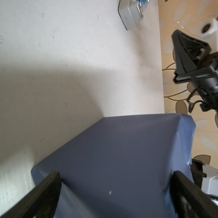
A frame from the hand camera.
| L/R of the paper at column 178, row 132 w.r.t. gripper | Right |
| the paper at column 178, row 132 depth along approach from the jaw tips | 4 cm |
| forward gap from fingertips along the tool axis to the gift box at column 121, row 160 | 1 cm |
